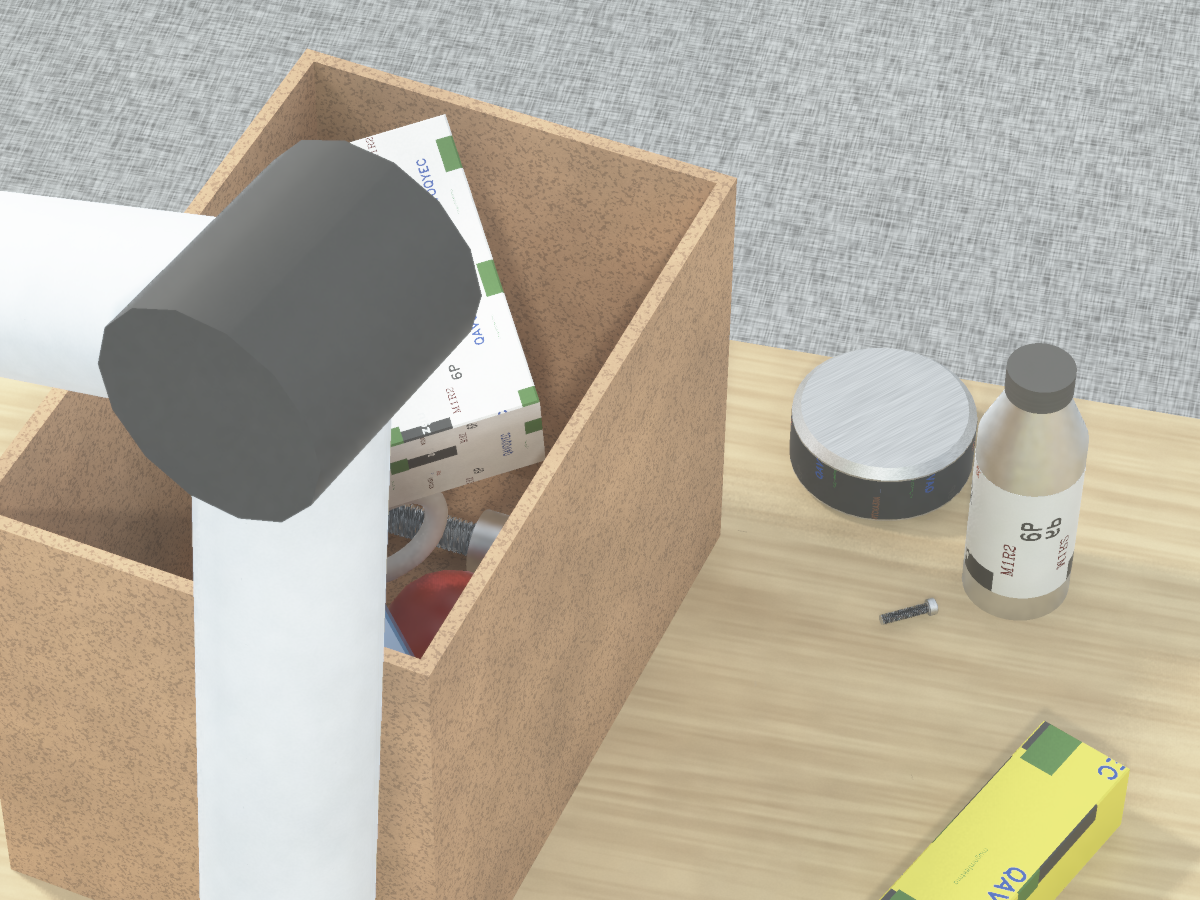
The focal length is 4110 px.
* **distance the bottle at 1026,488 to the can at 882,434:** 0.4 feet.
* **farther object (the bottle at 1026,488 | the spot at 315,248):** The bottle at 1026,488.
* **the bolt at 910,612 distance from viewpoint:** 6.0 feet.
